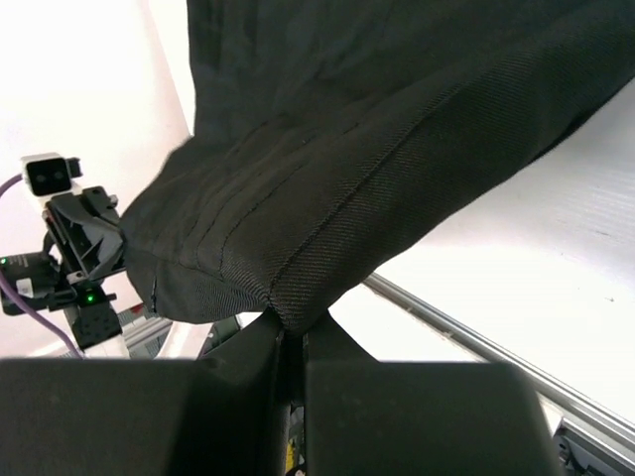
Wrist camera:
What's the distance to the spot at (x=585, y=434) from the camera position (inches)?
Answer: 13.7 in.
What's the distance to the spot at (x=393, y=241) from the camera position (inches)?
Answer: 4.7 in.
What's the distance to the spot at (x=102, y=142) from the camera position (inches)?
Answer: 30.5 in.
What's the distance to the spot at (x=38, y=87) from the camera position (inches)?
Answer: 26.7 in.
What's the distance to the spot at (x=60, y=181) from the camera position (inches)?
Answer: 17.8 in.
